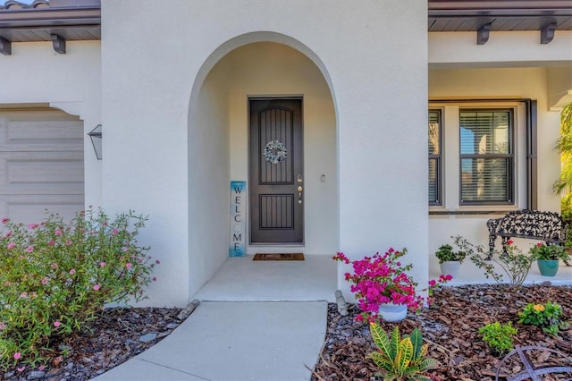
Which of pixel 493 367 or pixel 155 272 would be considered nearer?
pixel 493 367

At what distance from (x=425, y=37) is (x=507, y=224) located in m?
3.13

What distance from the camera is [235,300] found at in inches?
131

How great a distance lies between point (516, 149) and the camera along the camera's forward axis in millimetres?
5156

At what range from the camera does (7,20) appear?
3.43 metres

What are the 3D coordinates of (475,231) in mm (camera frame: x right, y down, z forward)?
(3002, 643, 5051)

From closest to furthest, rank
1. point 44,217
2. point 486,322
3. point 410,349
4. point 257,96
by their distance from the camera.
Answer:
point 410,349 → point 486,322 → point 44,217 → point 257,96

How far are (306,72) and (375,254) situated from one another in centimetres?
320

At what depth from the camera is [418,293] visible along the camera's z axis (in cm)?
324

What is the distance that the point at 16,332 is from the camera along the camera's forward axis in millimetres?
2402

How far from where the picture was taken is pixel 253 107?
5.27 m

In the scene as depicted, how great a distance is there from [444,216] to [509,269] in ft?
5.03

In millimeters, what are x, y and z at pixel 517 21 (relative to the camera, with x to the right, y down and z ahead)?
(2495, -1820, 3451)

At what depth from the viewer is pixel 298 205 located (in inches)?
207

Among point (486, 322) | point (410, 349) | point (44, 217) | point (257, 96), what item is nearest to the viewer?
point (410, 349)

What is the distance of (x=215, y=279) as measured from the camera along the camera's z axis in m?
3.93

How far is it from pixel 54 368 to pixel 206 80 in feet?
9.91

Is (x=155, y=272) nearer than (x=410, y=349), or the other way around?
(x=410, y=349)

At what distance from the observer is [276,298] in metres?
3.34

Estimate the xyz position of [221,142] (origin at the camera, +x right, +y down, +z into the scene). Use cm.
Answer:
(-93, -69, 458)

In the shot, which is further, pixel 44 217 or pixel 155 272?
pixel 44 217

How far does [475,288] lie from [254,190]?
11.0ft

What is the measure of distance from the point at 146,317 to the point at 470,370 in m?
2.74
